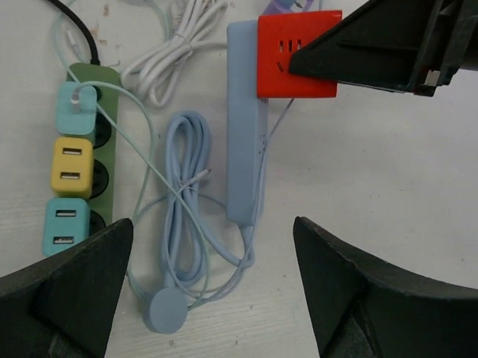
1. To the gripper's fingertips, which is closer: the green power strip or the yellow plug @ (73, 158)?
yellow plug
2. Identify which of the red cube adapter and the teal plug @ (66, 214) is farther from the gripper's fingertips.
red cube adapter
